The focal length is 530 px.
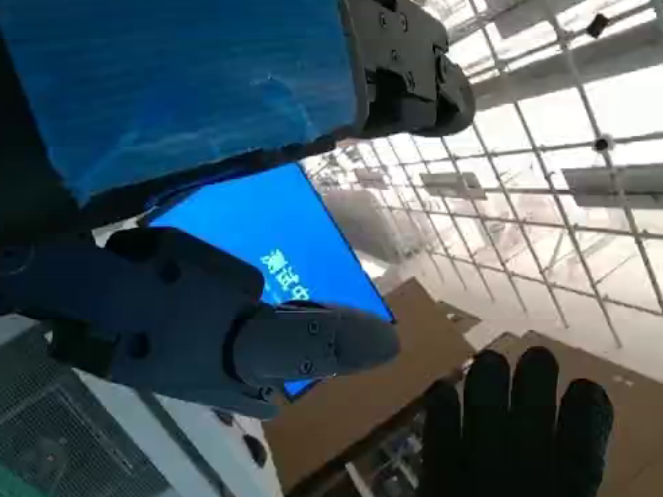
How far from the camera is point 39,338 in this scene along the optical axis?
111.9 cm

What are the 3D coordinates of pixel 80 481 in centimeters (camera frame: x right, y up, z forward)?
(-55.2, -51.4, 116.6)

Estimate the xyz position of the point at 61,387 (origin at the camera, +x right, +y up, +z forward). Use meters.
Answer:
(-0.576, -0.298, 1.149)

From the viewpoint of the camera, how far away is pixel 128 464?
1203 mm

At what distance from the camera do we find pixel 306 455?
9.528 feet

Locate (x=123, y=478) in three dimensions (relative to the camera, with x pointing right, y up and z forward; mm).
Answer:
(-469, -521, 1192)

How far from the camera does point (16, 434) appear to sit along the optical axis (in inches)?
44.27

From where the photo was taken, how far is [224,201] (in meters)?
0.977

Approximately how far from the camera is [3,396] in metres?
1.110

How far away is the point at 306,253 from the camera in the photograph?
1.063 metres

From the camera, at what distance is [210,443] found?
1013 millimetres

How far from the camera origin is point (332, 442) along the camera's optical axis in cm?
293.8
